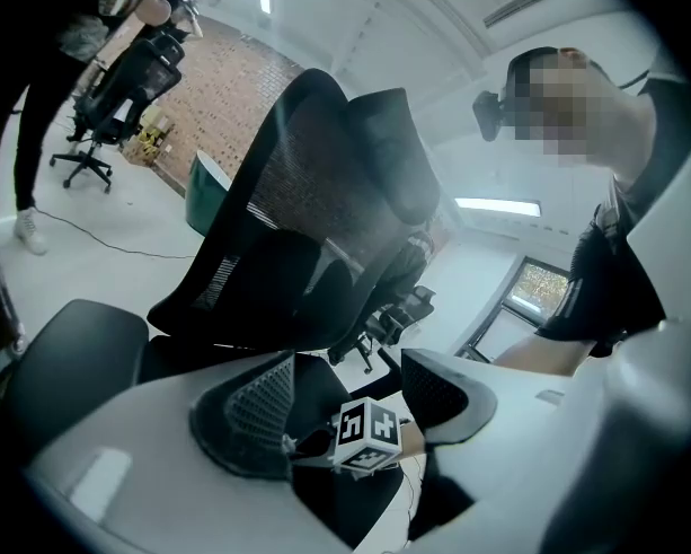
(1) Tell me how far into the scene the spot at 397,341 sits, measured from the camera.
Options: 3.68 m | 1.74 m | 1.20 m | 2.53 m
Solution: 1.74 m
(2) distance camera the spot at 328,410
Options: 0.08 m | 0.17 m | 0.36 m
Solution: 0.36 m
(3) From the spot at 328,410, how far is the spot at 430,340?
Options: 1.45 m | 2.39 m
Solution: 2.39 m
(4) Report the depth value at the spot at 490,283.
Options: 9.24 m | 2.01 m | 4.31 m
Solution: 2.01 m
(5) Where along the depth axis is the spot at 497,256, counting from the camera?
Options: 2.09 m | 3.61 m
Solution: 2.09 m
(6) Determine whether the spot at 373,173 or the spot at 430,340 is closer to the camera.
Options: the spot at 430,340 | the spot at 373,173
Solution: the spot at 373,173
